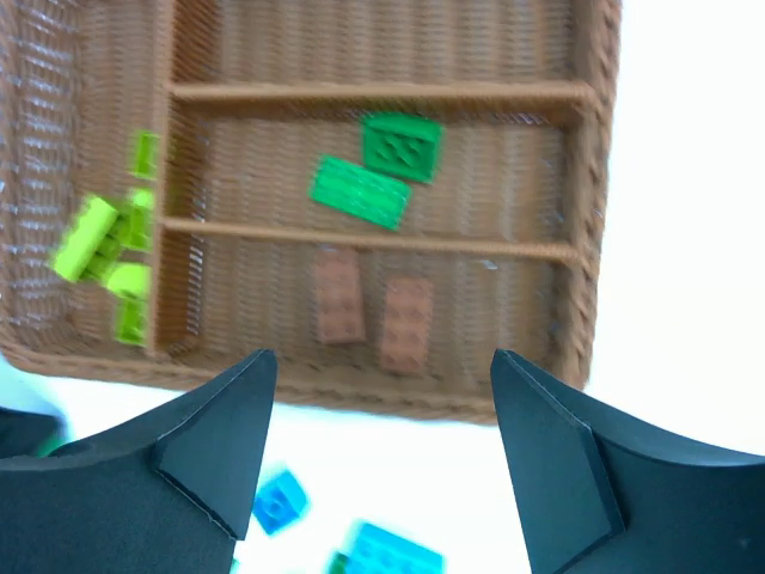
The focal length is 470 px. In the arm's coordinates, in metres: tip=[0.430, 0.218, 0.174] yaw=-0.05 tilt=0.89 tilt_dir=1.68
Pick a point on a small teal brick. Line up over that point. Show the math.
Small teal brick: pixel (375, 197)
Going straight down, the gripper lands at: (433, 328)
Gap right in the picture ≈ -0.038 m
Gap up in the picture ≈ 0.089 m
Picture right, in the arm's axes = (cos(yaw), sin(yaw)) = (cos(-0.05), sin(-0.05)) = (0.999, -0.050)
Picture up, in the arm's axes = (-sin(yaw), cos(yaw)) = (0.050, 0.999)
Move = gap right × picture right + gap up × picture up = -0.038 × (0.999, -0.050) + 0.089 × (0.050, 0.999) = (-0.034, 0.091) m
Target = tip + move = (0.430, 0.218) + (-0.034, 0.091) = (0.396, 0.309) m
Distance to move = √((-0.034)² + 0.091²) = 0.097 m
Lined up before moving (within 0.02 m)? 0.097 ≥ 0.02, so no
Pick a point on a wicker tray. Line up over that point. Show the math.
Wicker tray: pixel (251, 89)
Going straight down, the gripper lands at: (433, 328)
Gap right in the picture ≈ -0.106 m
Gap up in the picture ≈ 0.149 m
Picture right, in the arm's axes = (cos(yaw), sin(yaw)) = (cos(-0.05), sin(-0.05)) = (0.999, -0.050)
Picture up, in the arm's axes = (-sin(yaw), cos(yaw)) = (0.050, 0.999)
Move = gap right × picture right + gap up × picture up = -0.106 × (0.999, -0.050) + 0.149 × (0.050, 0.999) = (-0.098, 0.154) m
Target = tip + move = (0.430, 0.218) + (-0.098, 0.154) = (0.332, 0.372) m
Distance to move = √((-0.098)² + 0.154²) = 0.183 m
Lined up before moving (within 0.02 m)? 0.183 ≥ 0.02, so no
